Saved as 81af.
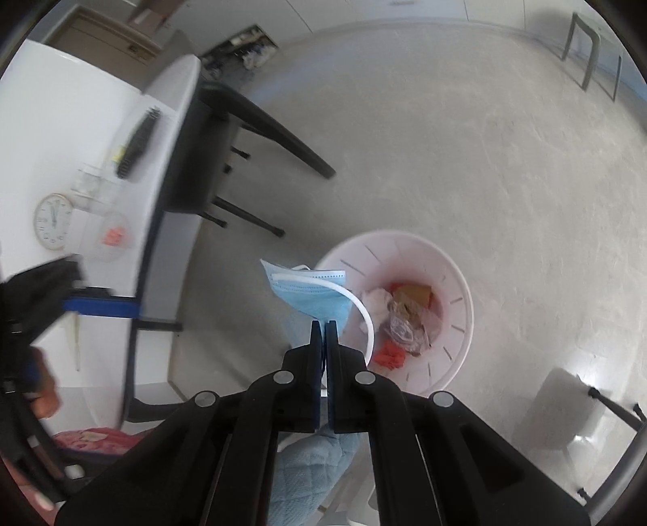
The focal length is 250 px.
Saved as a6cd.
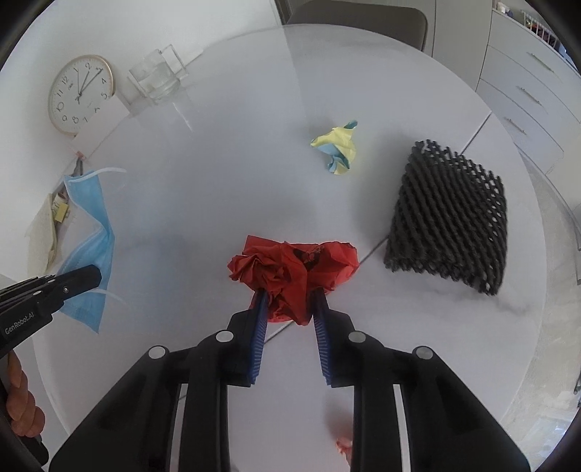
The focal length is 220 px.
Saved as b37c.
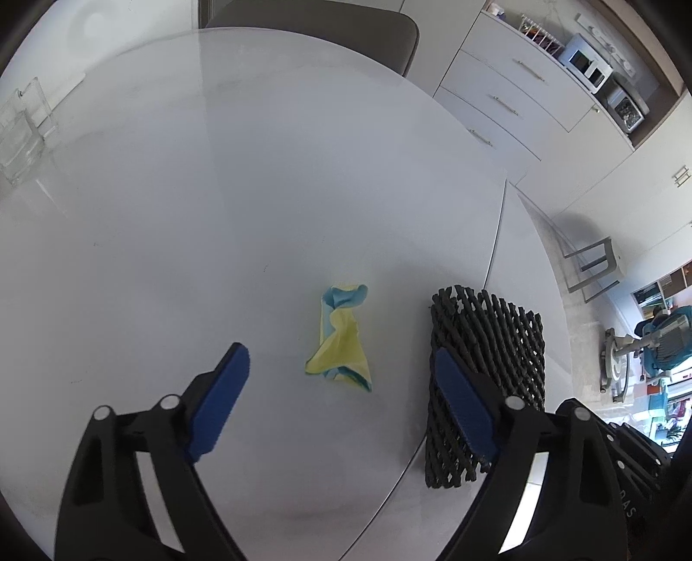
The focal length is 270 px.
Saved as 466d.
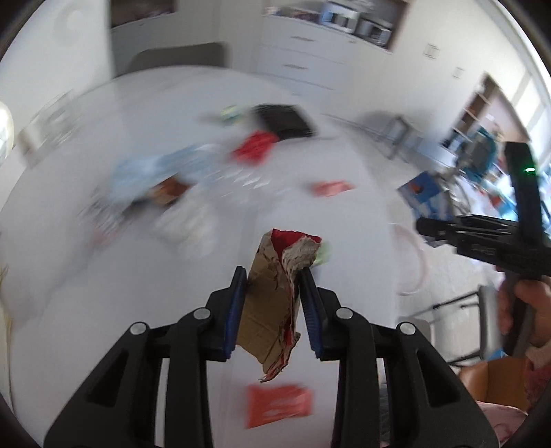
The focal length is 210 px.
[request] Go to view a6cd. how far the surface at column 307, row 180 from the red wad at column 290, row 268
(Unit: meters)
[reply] 0.122
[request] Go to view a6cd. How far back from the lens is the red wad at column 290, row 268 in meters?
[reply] 0.112
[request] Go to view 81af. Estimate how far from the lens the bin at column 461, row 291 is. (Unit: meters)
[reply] 0.301
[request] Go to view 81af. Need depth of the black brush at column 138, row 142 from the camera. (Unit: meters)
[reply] 0.306
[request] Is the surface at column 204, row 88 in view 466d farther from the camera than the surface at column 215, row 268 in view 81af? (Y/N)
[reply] N
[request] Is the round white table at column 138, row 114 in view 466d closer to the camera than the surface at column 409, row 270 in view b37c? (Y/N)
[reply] N
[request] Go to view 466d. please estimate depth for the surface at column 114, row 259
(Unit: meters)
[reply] 0.223
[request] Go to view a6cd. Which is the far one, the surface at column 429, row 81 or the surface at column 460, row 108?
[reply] surface at column 429, row 81
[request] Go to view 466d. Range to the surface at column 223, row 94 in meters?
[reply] 0.482
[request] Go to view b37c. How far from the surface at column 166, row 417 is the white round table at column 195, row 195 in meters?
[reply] 0.182
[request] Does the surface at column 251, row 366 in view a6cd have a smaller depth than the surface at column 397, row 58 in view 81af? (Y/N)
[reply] Y
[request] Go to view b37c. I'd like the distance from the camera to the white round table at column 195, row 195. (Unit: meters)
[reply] 0.188
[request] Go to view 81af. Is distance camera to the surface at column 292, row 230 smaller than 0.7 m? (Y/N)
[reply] N
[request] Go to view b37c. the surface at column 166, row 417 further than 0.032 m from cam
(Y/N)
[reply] Y
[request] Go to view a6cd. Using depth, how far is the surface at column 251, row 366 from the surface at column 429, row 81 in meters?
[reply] 0.419
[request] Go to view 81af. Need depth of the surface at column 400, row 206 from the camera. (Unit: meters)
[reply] 0.886
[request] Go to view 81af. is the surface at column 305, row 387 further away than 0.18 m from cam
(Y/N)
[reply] N
